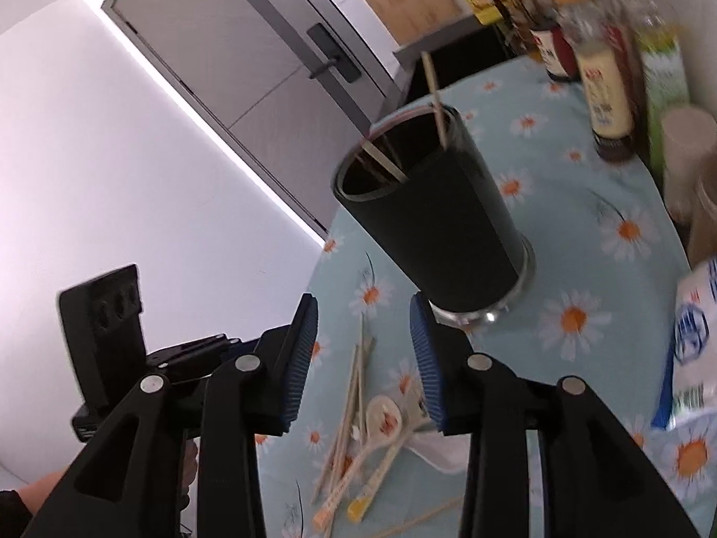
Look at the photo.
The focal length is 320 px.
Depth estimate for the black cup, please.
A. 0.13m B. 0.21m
B. 0.21m
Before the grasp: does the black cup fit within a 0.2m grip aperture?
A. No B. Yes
B. Yes
